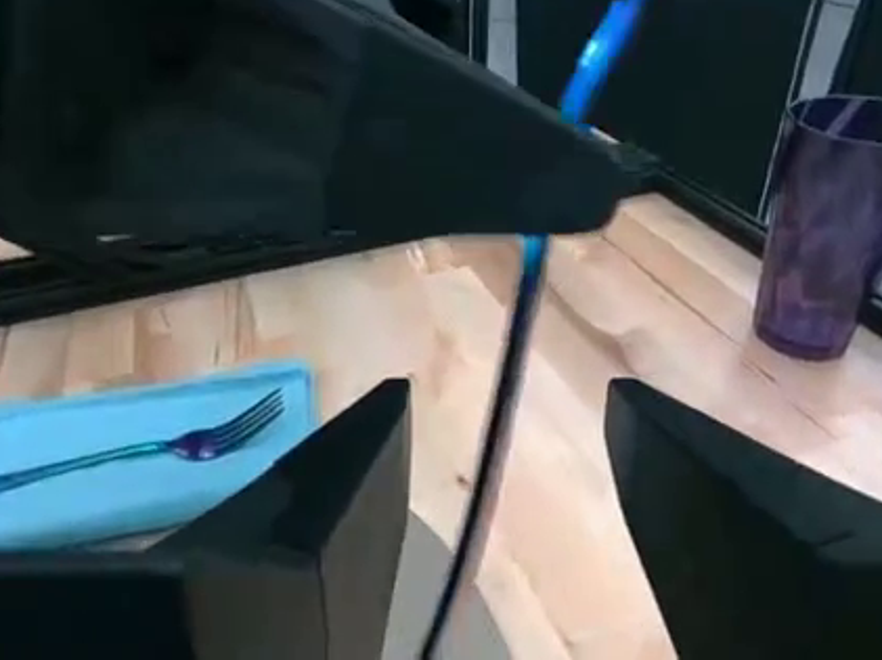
The forward distance from the fingertips along the approach axis to the purple cup at (866, 145) is 10.9 inches.
From the hand's current position, the purple cup at (866, 145) is to the right.
